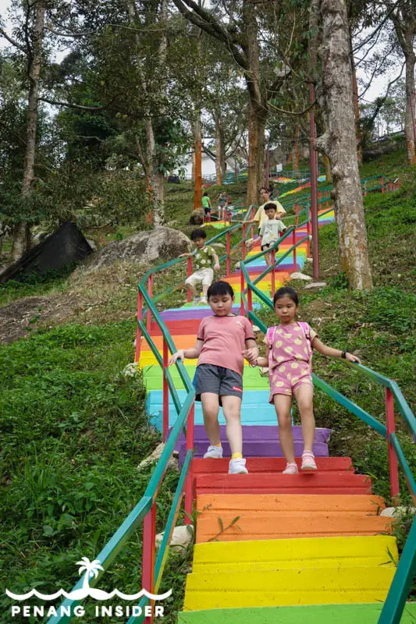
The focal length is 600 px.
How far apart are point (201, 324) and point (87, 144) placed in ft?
82.4

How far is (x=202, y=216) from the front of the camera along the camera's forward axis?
26.9 meters

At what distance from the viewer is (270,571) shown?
2.71 m

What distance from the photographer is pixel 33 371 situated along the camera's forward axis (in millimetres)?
7477

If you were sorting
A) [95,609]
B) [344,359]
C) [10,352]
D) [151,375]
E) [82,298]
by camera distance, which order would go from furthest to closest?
[82,298]
[10,352]
[151,375]
[344,359]
[95,609]

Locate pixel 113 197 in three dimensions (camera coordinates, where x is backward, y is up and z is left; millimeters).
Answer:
(-16016, 3029, 2502)

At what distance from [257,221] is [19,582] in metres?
9.31

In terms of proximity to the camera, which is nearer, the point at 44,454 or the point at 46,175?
the point at 44,454

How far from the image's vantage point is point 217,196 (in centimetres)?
3559

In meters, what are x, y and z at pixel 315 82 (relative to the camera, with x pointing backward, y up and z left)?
(-9.77, 3.72, -1.74)

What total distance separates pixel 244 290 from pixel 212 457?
3594mm

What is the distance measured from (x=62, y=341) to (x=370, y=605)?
7210 millimetres

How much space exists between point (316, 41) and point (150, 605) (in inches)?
506

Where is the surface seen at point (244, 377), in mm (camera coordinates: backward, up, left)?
(-6457, -704, -392)

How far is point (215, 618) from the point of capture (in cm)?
245

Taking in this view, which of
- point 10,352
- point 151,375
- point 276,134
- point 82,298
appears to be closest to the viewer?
point 151,375

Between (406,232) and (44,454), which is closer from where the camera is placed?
(44,454)

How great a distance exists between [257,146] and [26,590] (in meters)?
18.3

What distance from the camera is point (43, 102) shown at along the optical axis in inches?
734

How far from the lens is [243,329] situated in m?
4.49

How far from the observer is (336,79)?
347 inches

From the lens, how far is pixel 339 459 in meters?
4.16

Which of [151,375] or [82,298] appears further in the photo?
[82,298]
